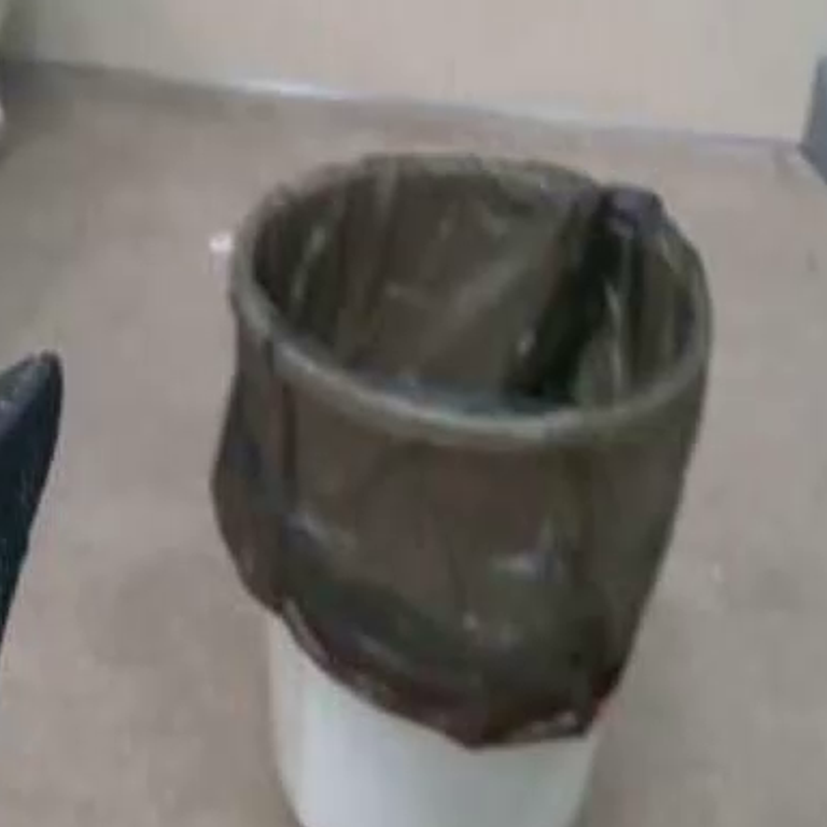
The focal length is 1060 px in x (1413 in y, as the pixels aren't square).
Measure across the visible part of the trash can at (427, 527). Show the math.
Real size ~ 22.7 cm
Edges: (217, 510), (666, 547)
Size in pixels = sqrt((666 - 217)**2 + (547 - 510)**2) = 451 px
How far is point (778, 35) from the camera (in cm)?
146.3
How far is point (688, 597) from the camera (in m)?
0.766
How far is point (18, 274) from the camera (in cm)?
104.1
